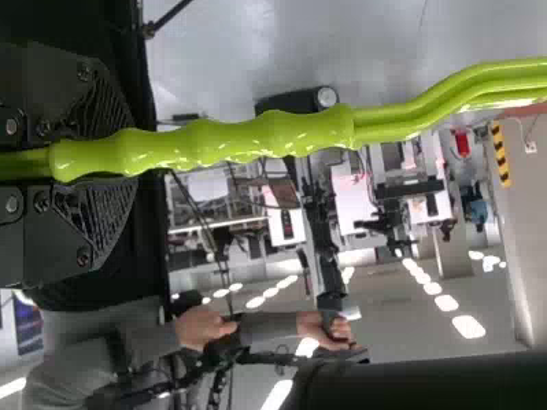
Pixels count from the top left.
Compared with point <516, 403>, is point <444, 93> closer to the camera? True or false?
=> true
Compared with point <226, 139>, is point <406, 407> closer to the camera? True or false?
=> false
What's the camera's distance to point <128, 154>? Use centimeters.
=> approximately 16.5 cm
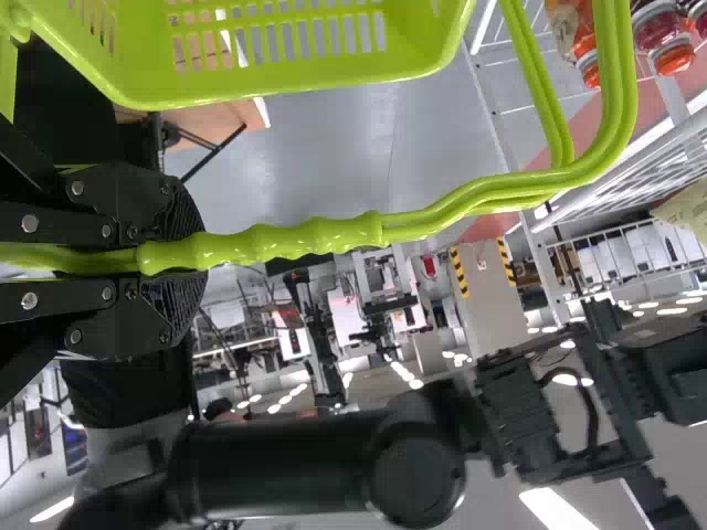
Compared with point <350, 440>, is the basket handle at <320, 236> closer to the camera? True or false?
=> true
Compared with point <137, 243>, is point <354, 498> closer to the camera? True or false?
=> false
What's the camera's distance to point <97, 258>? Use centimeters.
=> approximately 15.5 cm
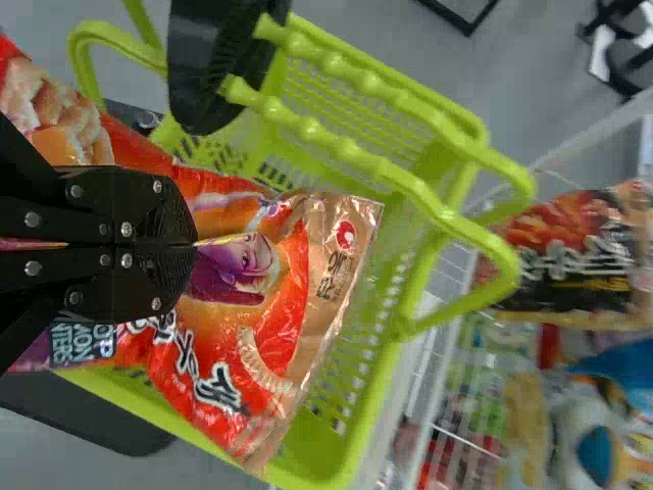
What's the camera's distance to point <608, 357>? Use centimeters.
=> approximately 46.3 cm
